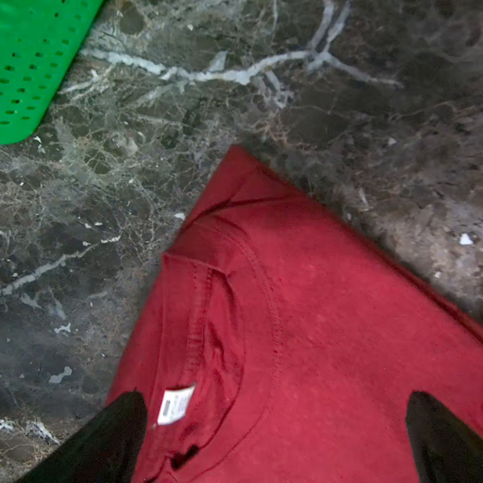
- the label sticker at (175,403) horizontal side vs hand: Left
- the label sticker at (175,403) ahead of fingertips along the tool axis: 50 mm
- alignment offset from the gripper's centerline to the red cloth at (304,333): 19 mm right; 31 mm down
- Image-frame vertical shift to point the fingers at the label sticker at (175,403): Down
